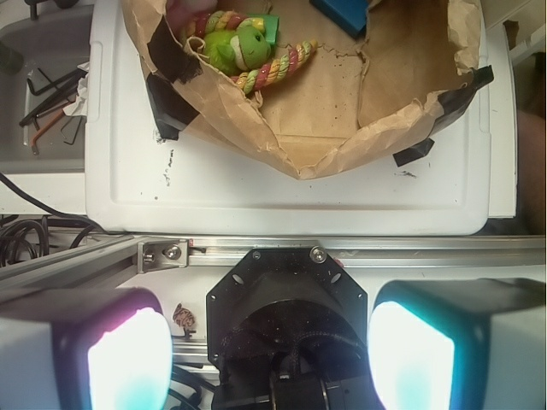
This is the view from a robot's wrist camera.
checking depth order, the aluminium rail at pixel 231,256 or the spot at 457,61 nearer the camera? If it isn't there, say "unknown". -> spot at 457,61
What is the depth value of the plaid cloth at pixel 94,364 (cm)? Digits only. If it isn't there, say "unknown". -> unknown
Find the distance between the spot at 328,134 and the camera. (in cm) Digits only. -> 28.5
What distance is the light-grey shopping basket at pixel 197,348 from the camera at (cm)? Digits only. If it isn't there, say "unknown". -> unknown
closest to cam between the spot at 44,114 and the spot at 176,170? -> spot at 176,170
